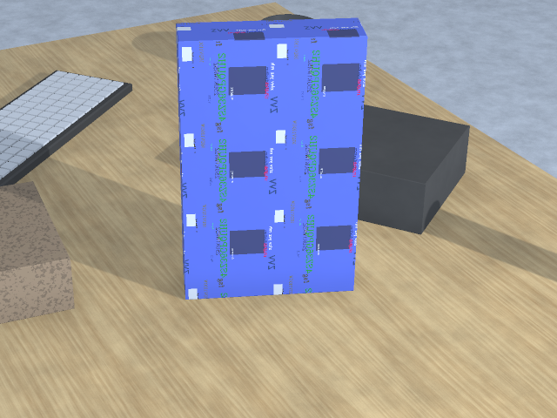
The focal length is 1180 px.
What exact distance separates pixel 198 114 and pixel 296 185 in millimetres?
131

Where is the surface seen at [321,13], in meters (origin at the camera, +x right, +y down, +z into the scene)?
(0.157, -0.714, 4.310)

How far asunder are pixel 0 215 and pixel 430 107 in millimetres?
693

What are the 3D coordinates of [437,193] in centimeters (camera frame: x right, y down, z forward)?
(19.3, -1.8, 143.1)

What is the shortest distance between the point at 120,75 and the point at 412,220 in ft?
2.017

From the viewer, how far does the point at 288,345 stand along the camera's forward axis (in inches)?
47.53

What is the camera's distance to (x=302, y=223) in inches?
49.06

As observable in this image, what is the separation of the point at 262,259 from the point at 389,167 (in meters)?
0.231

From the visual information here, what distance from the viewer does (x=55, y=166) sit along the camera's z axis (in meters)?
1.543

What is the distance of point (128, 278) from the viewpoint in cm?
131.2

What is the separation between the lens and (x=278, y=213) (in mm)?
1237

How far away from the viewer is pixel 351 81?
117.2 centimetres

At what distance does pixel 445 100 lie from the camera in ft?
11.974

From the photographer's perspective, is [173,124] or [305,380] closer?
[305,380]

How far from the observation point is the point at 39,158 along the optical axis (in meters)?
1.541

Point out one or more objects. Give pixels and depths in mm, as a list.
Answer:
- keyboard (50,118): 1634 mm

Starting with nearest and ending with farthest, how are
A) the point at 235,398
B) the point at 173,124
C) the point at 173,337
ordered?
1. the point at 235,398
2. the point at 173,337
3. the point at 173,124

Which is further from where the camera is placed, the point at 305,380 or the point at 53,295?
the point at 53,295
